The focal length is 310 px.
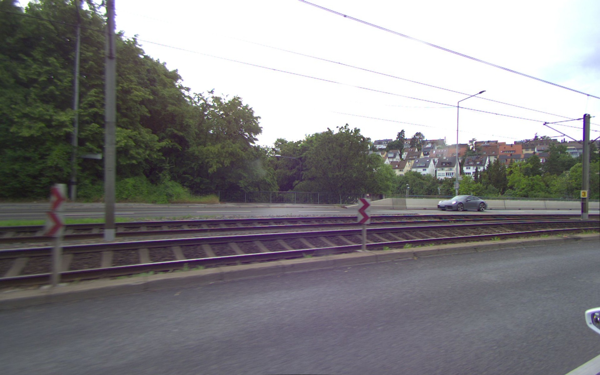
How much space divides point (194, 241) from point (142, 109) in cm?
1862

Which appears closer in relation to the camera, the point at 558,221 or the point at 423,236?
the point at 423,236

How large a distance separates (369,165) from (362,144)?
2.01m

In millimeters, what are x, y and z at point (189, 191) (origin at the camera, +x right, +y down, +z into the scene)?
(-9408, 129, 25655)

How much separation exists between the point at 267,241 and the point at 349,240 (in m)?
2.35

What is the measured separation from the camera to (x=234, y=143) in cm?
2397

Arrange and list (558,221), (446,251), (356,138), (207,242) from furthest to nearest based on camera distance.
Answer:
(356,138)
(558,221)
(207,242)
(446,251)

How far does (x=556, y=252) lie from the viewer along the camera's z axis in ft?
23.8

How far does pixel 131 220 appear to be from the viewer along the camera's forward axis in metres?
10.1

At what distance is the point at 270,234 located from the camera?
825cm

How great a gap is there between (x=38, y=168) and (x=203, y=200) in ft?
31.5

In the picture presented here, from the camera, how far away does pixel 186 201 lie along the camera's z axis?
21540 millimetres

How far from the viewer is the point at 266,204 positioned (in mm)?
21969

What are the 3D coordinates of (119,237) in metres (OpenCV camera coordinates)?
(-4.45, 1.11, 7.49)

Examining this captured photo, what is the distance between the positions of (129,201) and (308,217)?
12562 millimetres

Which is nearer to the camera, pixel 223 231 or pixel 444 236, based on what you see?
pixel 223 231

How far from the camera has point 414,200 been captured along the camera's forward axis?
27.2m

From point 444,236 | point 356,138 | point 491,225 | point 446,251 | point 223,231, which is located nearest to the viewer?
point 446,251

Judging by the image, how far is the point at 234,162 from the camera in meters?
28.6

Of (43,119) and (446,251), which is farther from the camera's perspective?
(43,119)

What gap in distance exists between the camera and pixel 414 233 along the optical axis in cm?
995

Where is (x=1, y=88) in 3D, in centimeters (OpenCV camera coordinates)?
(-1686, -547, 1724)

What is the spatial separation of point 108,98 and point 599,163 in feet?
329
